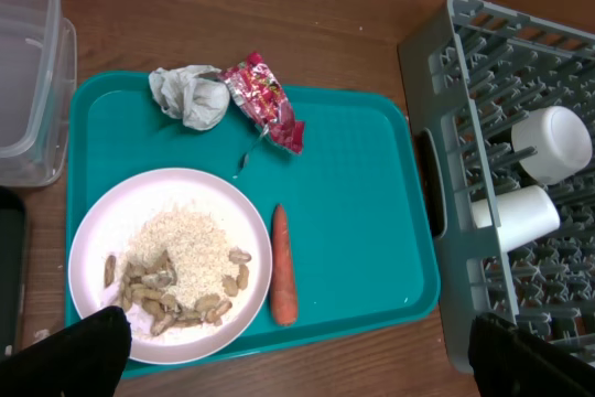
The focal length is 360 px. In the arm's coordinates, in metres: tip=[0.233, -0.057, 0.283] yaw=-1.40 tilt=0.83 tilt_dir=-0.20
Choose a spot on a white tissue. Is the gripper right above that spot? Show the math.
White tissue: pixel (191, 97)
Going straight down, the gripper lands at: (190, 312)
Offset right in the image ≈ -0.024 m
Offset up in the image ≈ 0.206 m
Image right, in the arm's axes = (cos(yaw), sin(yaw)) = (cos(-1.40), sin(-1.40)) = (0.170, -0.985)
Image up, in the arm's axes = (-sin(yaw), cos(yaw)) = (0.985, 0.170)
Move = offset right * image right + offset up * image up = -0.024 * (0.170, -0.985) + 0.206 * (0.985, 0.170) = (0.199, 0.059) m
Target = tip + move = (0.233, -0.057) + (0.199, 0.059) = (0.432, 0.002) m
Length of the move = sqrt(0.199^2 + 0.059^2) = 0.208 m
Lined up (within 0.02 m)? 0.208 >= 0.02, so no
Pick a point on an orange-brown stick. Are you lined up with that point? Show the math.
Orange-brown stick: pixel (283, 291)
Going straight down, the gripper lands at: (190, 312)
Offset right in the image ≈ 0.090 m
Offset up in the image ≈ 0.022 m
Image right, in the arm's axes = (cos(yaw), sin(yaw)) = (cos(-1.40), sin(-1.40)) = (0.170, -0.985)
Image up, in the arm's axes = (-sin(yaw), cos(yaw)) = (0.985, 0.170)
Move = offset right * image right + offset up * image up = 0.090 * (0.170, -0.985) + 0.022 * (0.985, 0.170) = (0.037, -0.085) m
Target = tip + move = (0.233, -0.057) + (0.037, -0.085) = (0.270, -0.142) m
Length of the move = sqrt(0.037^2 + (-0.085)^2) = 0.093 m
Lined up (within 0.02 m)? 0.093 >= 0.02, so no
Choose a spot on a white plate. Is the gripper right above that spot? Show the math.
White plate: pixel (147, 193)
Going straight down, the gripper lands at: (190, 312)
Offset right in the image ≈ -0.054 m
Offset up in the image ≈ 0.113 m
Image right, in the arm's axes = (cos(yaw), sin(yaw)) = (cos(-1.40), sin(-1.40)) = (0.170, -0.985)
Image up, in the arm's axes = (-sin(yaw), cos(yaw)) = (0.985, 0.170)
Move = offset right * image right + offset up * image up = -0.054 * (0.170, -0.985) + 0.113 * (0.985, 0.170) = (0.102, 0.072) m
Target = tip + move = (0.233, -0.057) + (0.102, 0.072) = (0.335, 0.015) m
Length of the move = sqrt(0.102^2 + 0.072^2) = 0.125 m
Lined up (within 0.02 m)? 0.125 >= 0.02, so no
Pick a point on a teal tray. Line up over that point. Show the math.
Teal tray: pixel (345, 186)
Going straight down, the gripper lands at: (190, 312)
Offset right in the image ≈ 0.178 m
Offset up in the image ≈ 0.156 m
Image right, in the arm's axes = (cos(yaw), sin(yaw)) = (cos(-1.40), sin(-1.40)) = (0.170, -0.985)
Image up, in the arm's axes = (-sin(yaw), cos(yaw)) = (0.985, 0.170)
Move = offset right * image right + offset up * image up = 0.178 * (0.170, -0.985) + 0.156 * (0.985, 0.170) = (0.184, -0.149) m
Target = tip + move = (0.233, -0.057) + (0.184, -0.149) = (0.417, -0.206) m
Length of the move = sqrt(0.184^2 + (-0.149)^2) = 0.237 m
Lined up already (within 0.02 m)? 0.237 >= 0.02, so no
